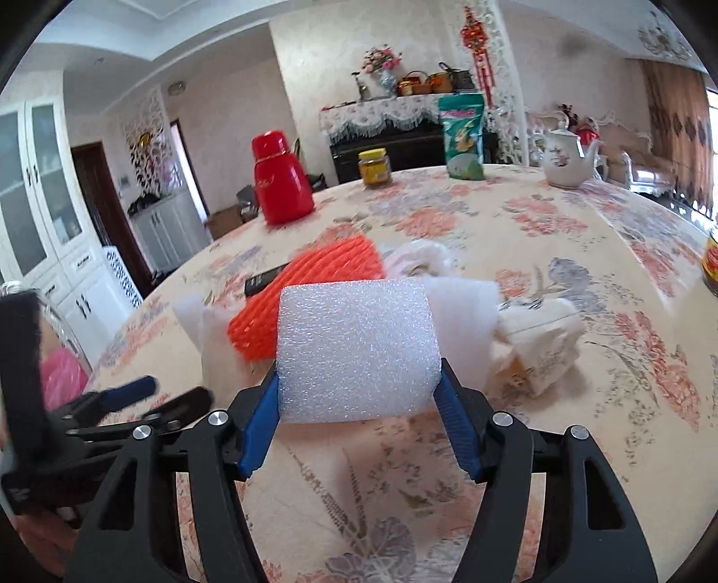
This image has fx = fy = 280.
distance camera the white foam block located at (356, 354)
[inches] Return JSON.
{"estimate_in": 4.6}
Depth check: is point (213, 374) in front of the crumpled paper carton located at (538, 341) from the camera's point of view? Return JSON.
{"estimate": false}
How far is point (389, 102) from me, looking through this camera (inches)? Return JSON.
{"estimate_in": 77.5}
